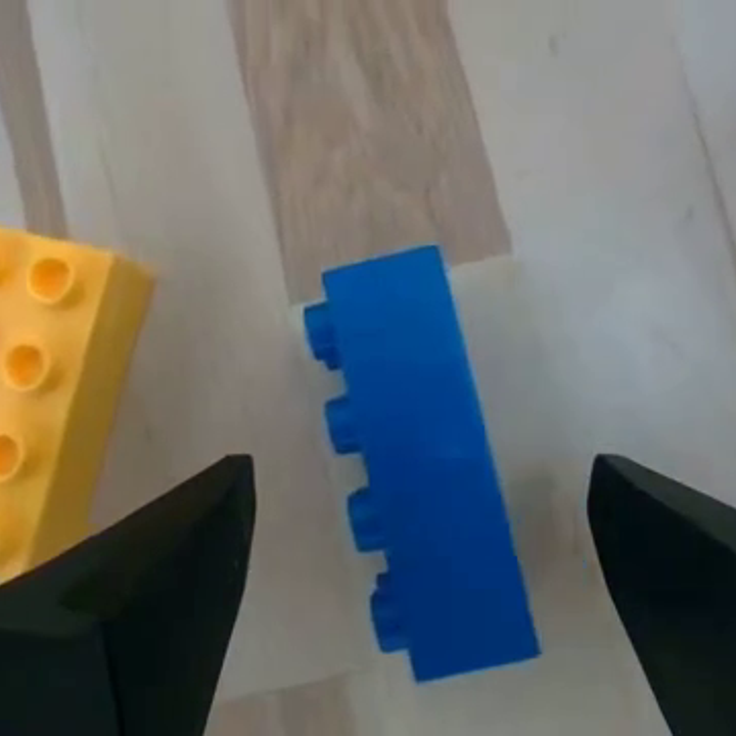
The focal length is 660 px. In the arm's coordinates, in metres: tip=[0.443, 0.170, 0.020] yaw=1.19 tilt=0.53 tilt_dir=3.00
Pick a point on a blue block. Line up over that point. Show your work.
Blue block: pixel (424, 491)
Going straight down, the gripper lands at: (428, 484)
Offset right in the image: about -0.001 m
Offset up in the image: about 0.000 m
Image right, in the arm's axes = (cos(yaw), sin(yaw)) = (cos(1.19), sin(1.19)) = (0.372, 0.928)
Image up, in the arm's axes = (-sin(yaw), cos(yaw)) = (-0.928, 0.372)
Move = offset right * image right + offset up * image up = -0.001 * (0.372, 0.928) + 0.000 * (-0.928, 0.372) = (0.000, -0.001) m
New position = tip + move = (0.443, 0.170) + (0.000, -0.001) = (0.443, 0.169) m
Distance to move = sqrt(0.000^2 + (-0.001)^2) = 0.001 m
Lined up to begin with (within 0.02 m)? 0.001 < 0.02, so yes
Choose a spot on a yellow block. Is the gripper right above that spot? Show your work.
Yellow block: pixel (3, 399)
Going straight down, the gripper lands at: (428, 484)
Offset right in the image: about -0.076 m
Offset up in the image: about 0.014 m
Image right, in the arm's axes = (cos(yaw), sin(yaw)) = (cos(1.19), sin(1.19)) = (0.372, 0.928)
Image up, in the arm's axes = (-sin(yaw), cos(yaw)) = (-0.928, 0.372)
Move = offset right * image right + offset up * image up = -0.076 * (0.372, 0.928) + 0.014 * (-0.928, 0.372) = (-0.041, -0.065) m
New position = tip + move = (0.443, 0.170) + (-0.041, -0.065) = (0.402, 0.105) m
Distance to move = sqrt((-0.041)^2 + (-0.065)^2) = 0.077 m
Lined up (within 0.02 m)? 0.077 >= 0.02, so no
